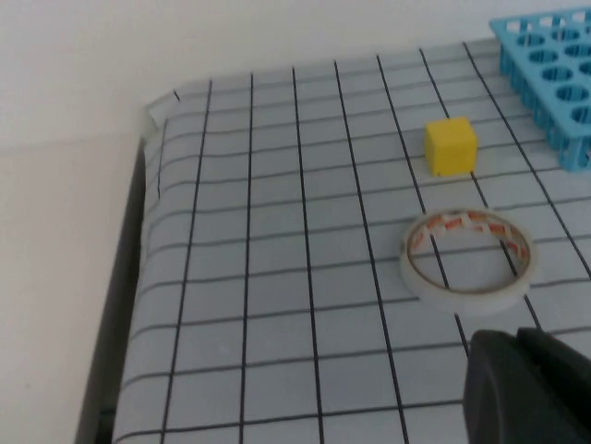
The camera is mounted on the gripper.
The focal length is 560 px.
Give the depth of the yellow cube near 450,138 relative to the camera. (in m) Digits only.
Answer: 0.490
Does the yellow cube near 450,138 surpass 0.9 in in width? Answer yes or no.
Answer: yes
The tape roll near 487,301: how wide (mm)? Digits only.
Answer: 94
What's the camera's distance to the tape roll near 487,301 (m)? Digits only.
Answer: 0.385
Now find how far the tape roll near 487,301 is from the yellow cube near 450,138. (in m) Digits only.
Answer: 0.166
